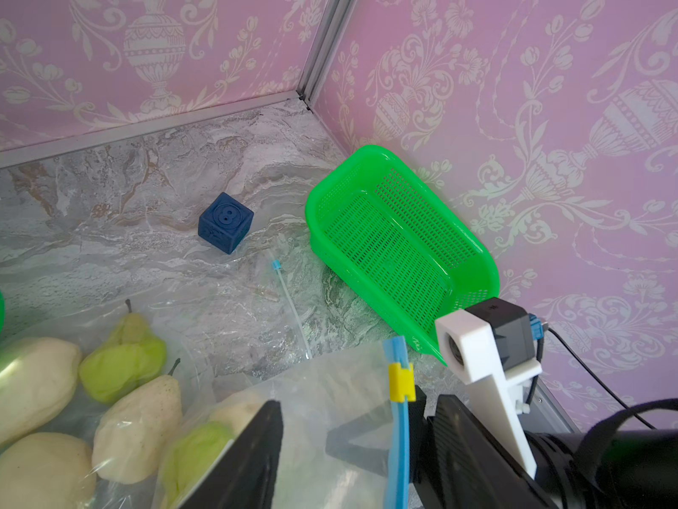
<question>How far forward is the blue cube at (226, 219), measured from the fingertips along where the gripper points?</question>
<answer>323 mm.</answer>
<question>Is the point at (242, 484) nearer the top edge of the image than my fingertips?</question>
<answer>Nope.</answer>
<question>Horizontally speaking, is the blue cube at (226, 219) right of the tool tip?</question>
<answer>Nope.</answer>
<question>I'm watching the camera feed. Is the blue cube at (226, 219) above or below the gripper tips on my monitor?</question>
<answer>Above.</answer>
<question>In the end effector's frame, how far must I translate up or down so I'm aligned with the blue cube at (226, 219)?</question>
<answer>Down: 62 mm.</answer>
